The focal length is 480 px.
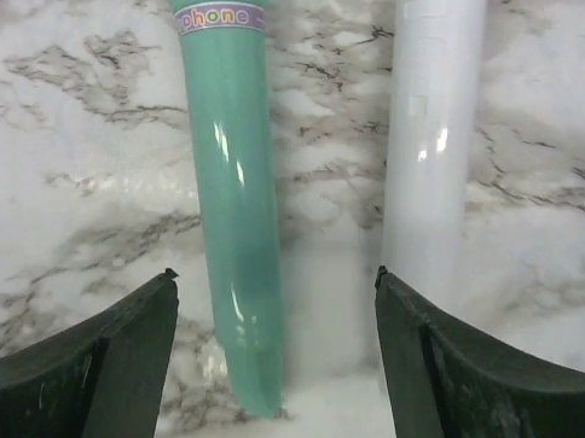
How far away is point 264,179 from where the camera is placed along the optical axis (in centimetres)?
20.1

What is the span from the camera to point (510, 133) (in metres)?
0.212

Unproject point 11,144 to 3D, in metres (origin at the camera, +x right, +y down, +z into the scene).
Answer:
(-0.137, -0.036, 0.230)

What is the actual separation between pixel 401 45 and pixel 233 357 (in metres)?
0.146

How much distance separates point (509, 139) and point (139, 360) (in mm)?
182

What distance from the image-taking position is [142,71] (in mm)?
223

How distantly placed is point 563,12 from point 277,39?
0.127 m

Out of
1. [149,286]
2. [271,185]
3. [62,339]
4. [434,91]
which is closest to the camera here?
[62,339]

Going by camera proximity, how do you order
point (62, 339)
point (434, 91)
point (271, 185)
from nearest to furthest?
point (62, 339), point (434, 91), point (271, 185)

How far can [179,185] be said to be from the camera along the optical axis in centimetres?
22.6

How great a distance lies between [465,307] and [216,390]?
0.127m

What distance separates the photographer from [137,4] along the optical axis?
0.220 metres

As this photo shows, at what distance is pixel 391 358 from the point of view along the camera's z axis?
5.04 inches

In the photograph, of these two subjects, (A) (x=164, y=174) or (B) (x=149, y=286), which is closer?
(B) (x=149, y=286)

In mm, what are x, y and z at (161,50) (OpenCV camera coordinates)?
(-61, -79, 221)

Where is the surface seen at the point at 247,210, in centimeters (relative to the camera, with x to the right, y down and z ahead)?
(-1.9, -0.3, 19.8)

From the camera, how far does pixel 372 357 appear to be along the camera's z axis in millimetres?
226

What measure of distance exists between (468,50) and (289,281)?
0.125 metres

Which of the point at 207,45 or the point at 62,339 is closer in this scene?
the point at 62,339

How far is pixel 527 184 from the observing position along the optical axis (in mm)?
214

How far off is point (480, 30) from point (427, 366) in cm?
14.1

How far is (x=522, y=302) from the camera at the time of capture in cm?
21.8

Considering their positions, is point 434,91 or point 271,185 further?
point 271,185
